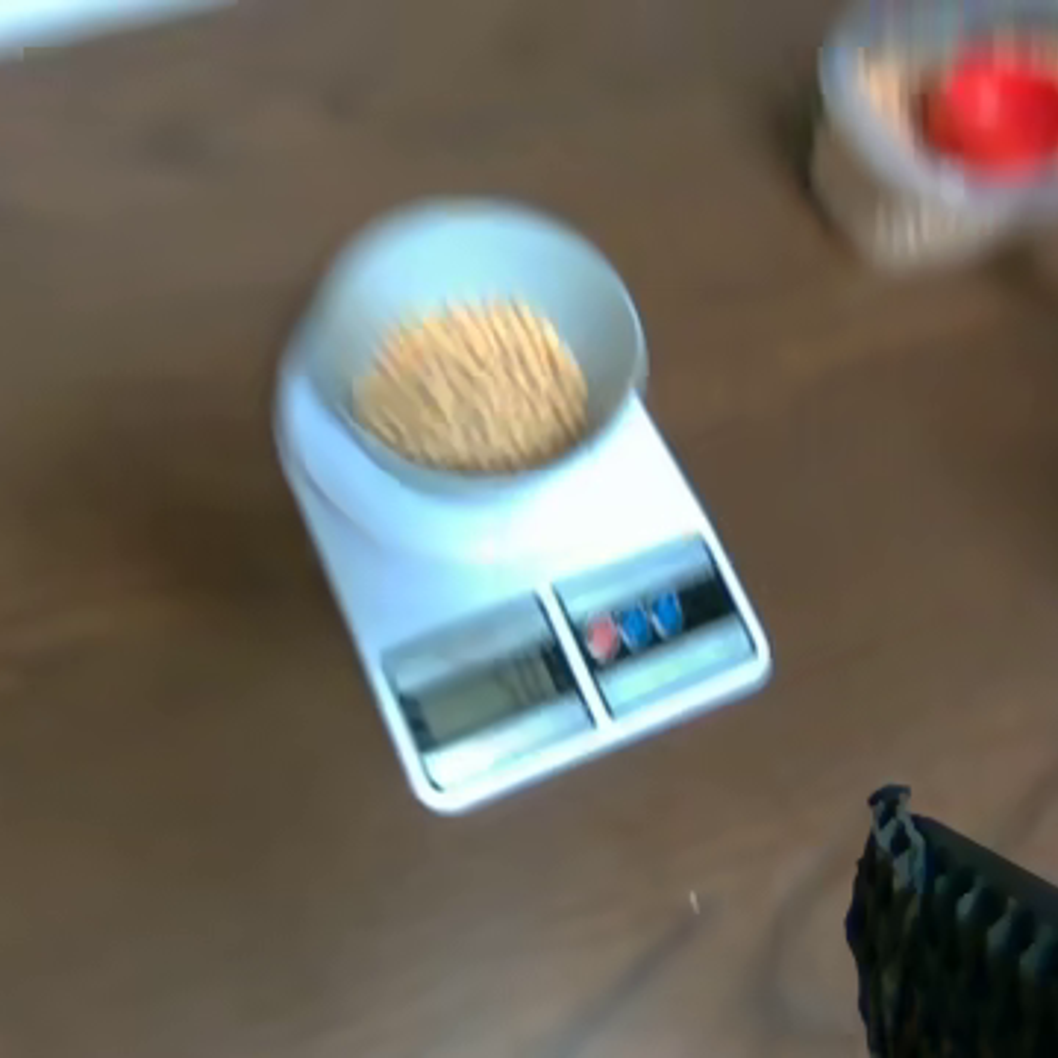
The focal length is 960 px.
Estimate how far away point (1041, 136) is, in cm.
42.3
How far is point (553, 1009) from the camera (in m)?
0.336
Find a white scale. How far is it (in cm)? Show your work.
Location: (548, 612)
Edge pixels: (333, 590), (667, 453)
Size in pixels = √((667 - 333)² + (590 - 453)²) = 361 px
Physical size ≈ 15.1 cm
Depth = focal length × physical size / size in pixels = 960 × 15.1 / 361 = 40.2 cm
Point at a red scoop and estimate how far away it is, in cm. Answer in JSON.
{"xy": [1003, 119], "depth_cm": 42.8}
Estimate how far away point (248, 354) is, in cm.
43.8
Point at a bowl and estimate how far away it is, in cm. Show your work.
Location: (454, 251)
Edge pixels: (364, 233), (584, 453)
Size in pixels = √((584 - 364)² + (453 - 233)²) = 311 px
Physical size ≈ 11.9 cm
Depth = focal length × physical size / size in pixels = 960 × 11.9 / 311 = 36.7 cm
